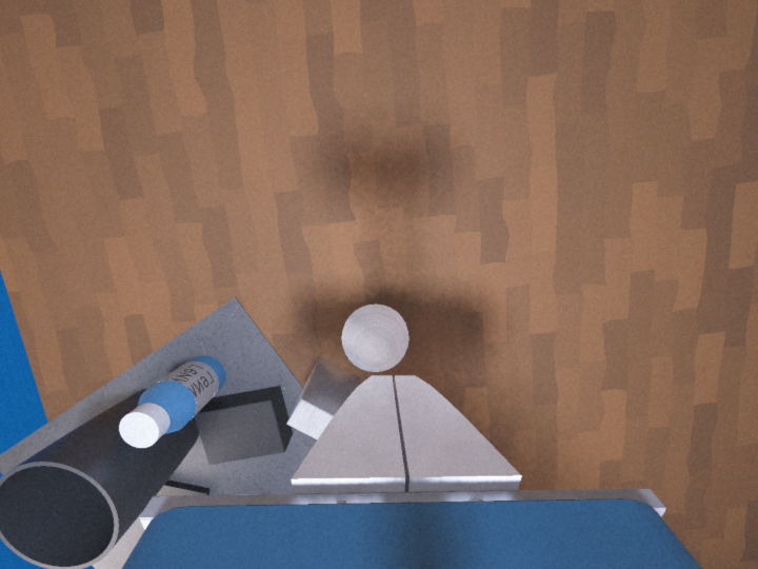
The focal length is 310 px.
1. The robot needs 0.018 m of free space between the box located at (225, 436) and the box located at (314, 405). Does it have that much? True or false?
true
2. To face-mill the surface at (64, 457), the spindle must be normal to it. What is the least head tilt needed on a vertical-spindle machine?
roughly 90°
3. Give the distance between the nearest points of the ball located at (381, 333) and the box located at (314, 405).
roughly 0.025 m
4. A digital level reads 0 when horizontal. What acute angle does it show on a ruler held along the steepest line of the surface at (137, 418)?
roughly 1°
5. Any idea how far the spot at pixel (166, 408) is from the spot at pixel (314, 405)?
roughly 0.121 m
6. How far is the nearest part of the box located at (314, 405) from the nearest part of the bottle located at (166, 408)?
roughly 0.089 m
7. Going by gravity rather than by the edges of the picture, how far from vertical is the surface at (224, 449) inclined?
roughly 90°
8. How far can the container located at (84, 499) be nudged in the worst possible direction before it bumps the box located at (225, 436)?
roughly 0.016 m
